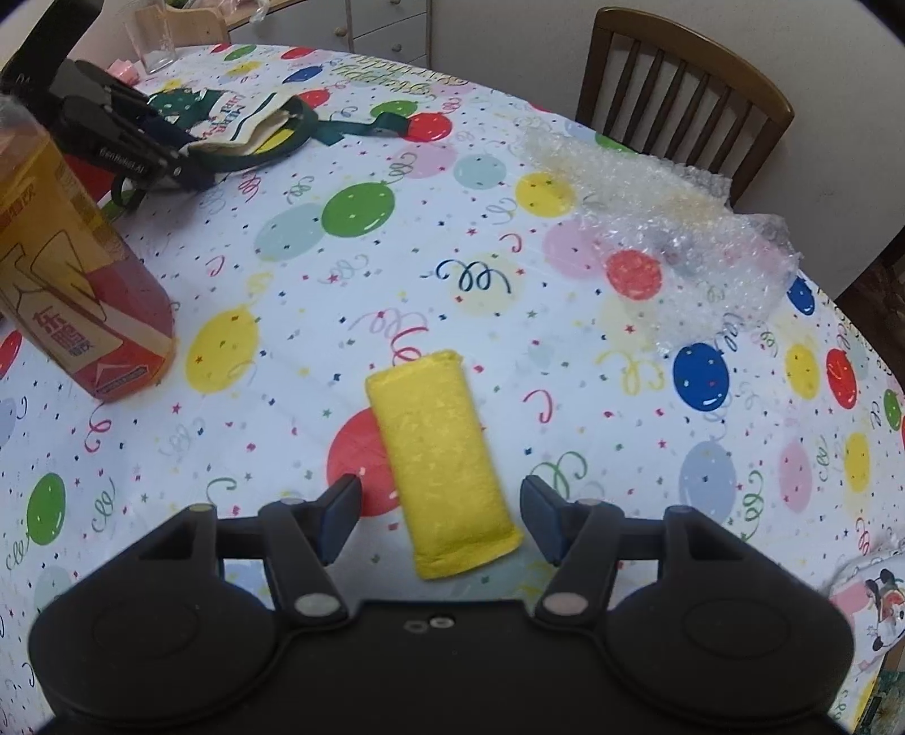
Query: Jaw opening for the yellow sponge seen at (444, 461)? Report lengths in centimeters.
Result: The breadth of the yellow sponge seen at (444, 461) is about 3.9 centimeters.
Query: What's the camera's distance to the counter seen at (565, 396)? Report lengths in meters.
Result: The estimated depth of the counter seen at (565, 396) from the camera is 0.189 meters.
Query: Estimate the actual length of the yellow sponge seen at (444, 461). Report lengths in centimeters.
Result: Taking its longest dimension, the yellow sponge seen at (444, 461) measures about 8.9 centimeters.
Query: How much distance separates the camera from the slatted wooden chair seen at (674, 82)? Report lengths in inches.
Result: From the lens, the slatted wooden chair seen at (674, 82) is about 24.0 inches away.
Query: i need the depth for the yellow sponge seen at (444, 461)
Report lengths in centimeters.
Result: The estimated depth of the yellow sponge seen at (444, 461) from the camera is 16.1 centimeters.
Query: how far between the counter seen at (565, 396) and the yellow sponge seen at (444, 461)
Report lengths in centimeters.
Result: The vector from the counter seen at (565, 396) to the yellow sponge seen at (444, 461) has a length of 6.7 centimeters.
